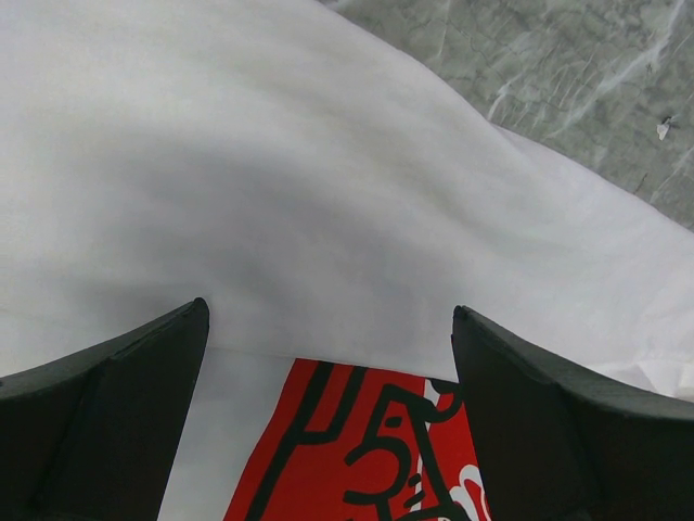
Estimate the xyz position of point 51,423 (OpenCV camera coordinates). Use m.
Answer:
(-0.050, 0.027, 0.071)

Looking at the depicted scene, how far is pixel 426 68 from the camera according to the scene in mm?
170

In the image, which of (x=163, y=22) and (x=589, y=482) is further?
(x=163, y=22)

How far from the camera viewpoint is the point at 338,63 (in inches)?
6.18

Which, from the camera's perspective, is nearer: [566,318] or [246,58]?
[246,58]

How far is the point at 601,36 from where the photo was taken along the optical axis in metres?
0.197

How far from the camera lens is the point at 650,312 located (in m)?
0.252

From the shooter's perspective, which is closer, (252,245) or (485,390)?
(485,390)

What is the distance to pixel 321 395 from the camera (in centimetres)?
18.9

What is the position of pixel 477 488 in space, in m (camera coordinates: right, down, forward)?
(0.076, 0.129, 0.241)

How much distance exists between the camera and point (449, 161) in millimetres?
183

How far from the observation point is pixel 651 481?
0.184 feet

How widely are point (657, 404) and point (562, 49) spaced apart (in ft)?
0.592

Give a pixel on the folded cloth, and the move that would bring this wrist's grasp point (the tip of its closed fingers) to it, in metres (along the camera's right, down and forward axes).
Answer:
(325,195), offset (-0.002, -0.044, 0.018)

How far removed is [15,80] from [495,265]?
0.196 m

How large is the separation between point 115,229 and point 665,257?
0.291 meters

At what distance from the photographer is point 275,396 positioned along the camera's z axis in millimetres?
182

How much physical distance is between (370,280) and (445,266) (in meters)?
0.037
